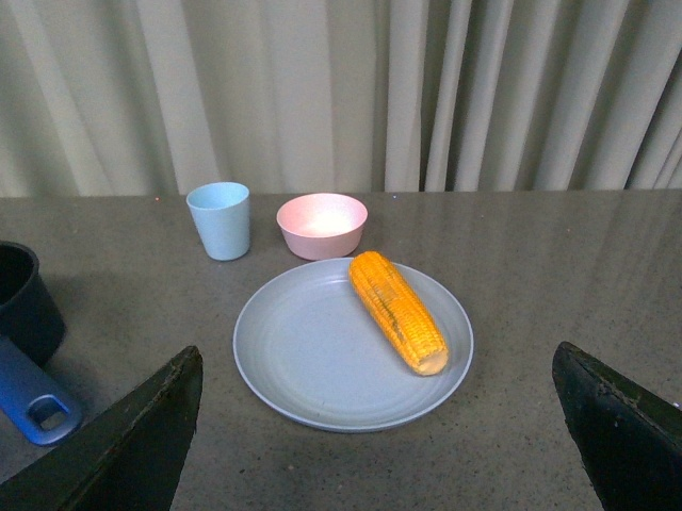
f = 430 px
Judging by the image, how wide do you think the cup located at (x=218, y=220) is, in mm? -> 67 millimetres
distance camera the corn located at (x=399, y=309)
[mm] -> 397 millimetres
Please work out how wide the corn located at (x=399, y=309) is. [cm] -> 4.6 centimetres
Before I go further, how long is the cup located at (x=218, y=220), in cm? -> 10.3 centimetres
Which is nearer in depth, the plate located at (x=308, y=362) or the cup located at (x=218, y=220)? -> the plate
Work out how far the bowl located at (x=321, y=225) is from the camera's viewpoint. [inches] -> 23.9 inches
